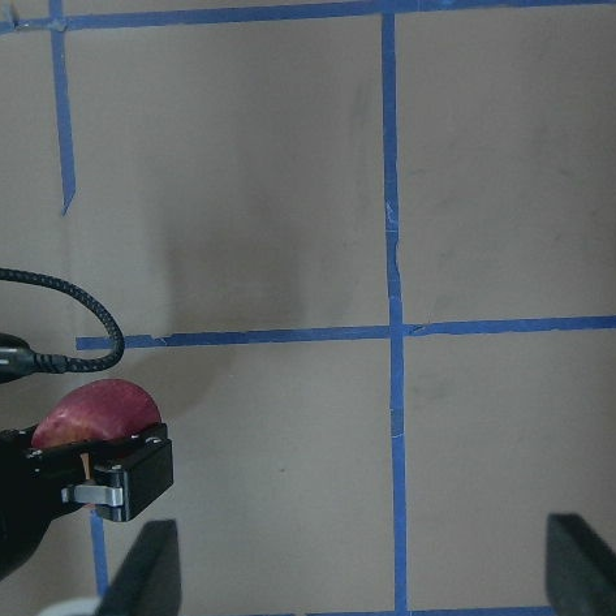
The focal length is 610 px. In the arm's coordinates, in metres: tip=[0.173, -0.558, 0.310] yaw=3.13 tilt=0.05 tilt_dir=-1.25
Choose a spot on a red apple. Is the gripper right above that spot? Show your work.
Red apple: pixel (107, 409)
Going straight down, the gripper lands at: (337, 361)
Gap right in the image ≈ -0.143 m
Gap up in the image ≈ -0.012 m
Image right, in the arm's axes = (cos(yaw), sin(yaw)) = (cos(3.13), sin(3.13)) = (-1.000, 0.012)
Image up, in the arm's axes = (-sin(yaw), cos(yaw)) = (-0.012, -1.000)
Move = gap right × image right + gap up × image up = -0.143 × (-1.000, 0.012) + (-0.012) × (-0.012, -1.000) = (0.143, 0.010) m
Target = tip + move = (0.173, -0.558) + (0.143, 0.010) = (0.316, -0.548) m
Length of the move = √(0.143² + 0.010²) = 0.143 m
Lined up (within 0.02 m)? 0.143 ≥ 0.02, so no
